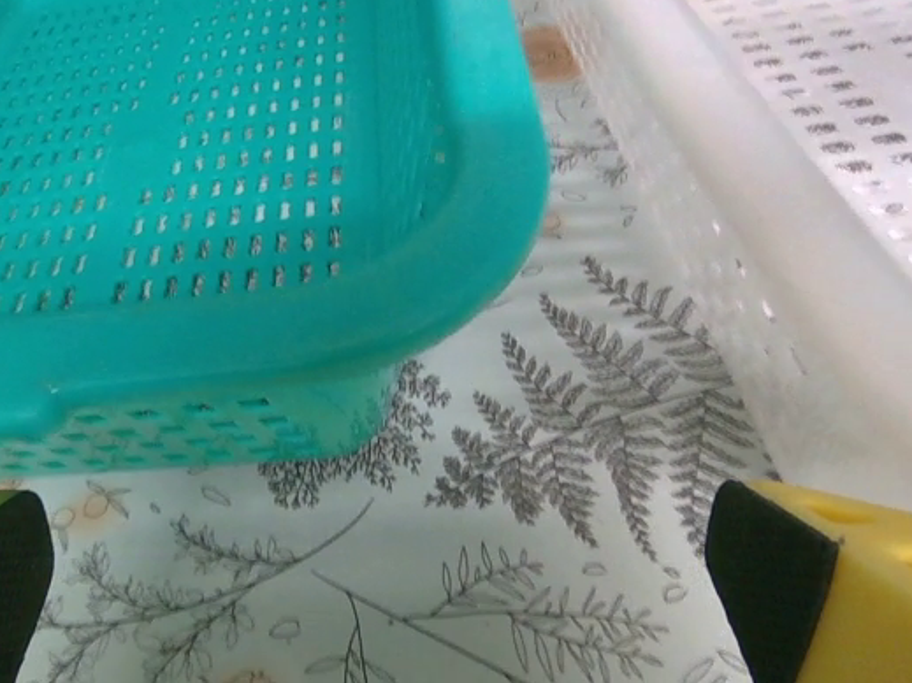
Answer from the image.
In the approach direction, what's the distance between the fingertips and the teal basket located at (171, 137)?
202 mm
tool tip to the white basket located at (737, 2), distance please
279 mm
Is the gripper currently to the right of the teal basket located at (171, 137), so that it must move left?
Yes
